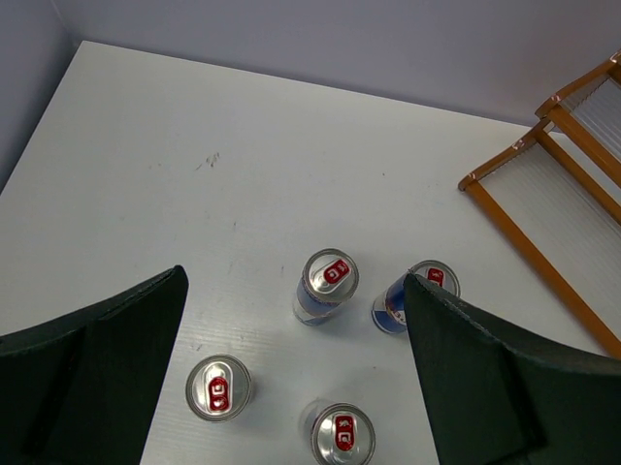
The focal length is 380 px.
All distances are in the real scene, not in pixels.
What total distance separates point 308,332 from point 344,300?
5.13 inches

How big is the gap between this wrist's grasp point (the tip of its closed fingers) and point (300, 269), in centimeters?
33.7

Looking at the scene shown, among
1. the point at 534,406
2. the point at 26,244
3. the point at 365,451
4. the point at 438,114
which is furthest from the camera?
the point at 438,114

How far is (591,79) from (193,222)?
505mm

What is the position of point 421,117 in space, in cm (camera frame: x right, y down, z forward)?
(17.9, -18.7, 60.3)

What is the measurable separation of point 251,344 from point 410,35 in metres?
0.454

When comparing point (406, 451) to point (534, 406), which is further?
point (406, 451)

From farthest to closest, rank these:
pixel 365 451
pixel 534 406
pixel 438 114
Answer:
pixel 438 114 > pixel 365 451 > pixel 534 406

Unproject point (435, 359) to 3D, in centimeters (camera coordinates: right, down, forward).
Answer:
(3.7, 3.7, 11.2)

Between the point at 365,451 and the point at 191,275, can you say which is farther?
the point at 191,275

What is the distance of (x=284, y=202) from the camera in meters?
0.519

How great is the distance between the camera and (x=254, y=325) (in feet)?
1.483

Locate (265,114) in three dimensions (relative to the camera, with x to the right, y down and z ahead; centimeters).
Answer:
(-6.6, -18.1, 57.2)

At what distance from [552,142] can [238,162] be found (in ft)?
1.596

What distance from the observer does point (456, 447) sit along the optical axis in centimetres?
9.6

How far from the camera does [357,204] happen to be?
1.738 ft

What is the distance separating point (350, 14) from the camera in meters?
0.495

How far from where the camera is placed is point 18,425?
66 mm

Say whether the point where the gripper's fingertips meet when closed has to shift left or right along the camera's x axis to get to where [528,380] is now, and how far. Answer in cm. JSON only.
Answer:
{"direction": "right", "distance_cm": 4.4}

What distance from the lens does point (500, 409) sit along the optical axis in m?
0.074

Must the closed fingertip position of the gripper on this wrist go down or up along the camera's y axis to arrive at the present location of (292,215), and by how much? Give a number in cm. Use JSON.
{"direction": "up", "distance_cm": 4.4}

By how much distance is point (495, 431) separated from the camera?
0.076 metres

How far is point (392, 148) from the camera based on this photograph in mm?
574

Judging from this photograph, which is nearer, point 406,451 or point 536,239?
point 406,451

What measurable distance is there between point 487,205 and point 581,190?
180 millimetres

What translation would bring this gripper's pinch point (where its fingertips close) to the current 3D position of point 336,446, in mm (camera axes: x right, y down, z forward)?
(27, 147, 145)

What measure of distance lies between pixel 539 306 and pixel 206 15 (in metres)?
0.604
